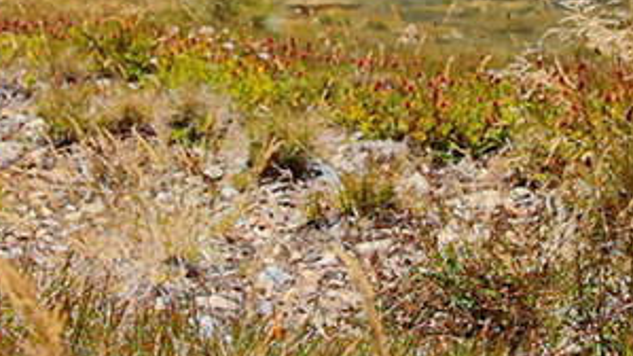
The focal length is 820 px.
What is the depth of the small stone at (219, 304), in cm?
437.5
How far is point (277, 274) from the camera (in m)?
4.734
